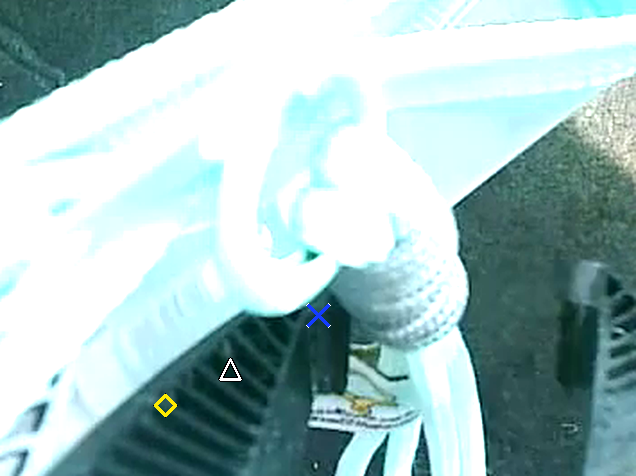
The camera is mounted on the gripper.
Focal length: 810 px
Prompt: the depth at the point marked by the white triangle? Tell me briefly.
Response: That's 10.9 cm.

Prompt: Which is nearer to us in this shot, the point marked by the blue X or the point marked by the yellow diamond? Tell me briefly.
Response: Looks like the point marked by the yellow diamond.

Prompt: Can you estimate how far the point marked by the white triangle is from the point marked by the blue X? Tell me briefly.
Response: Around 1.9 cm, point to point.

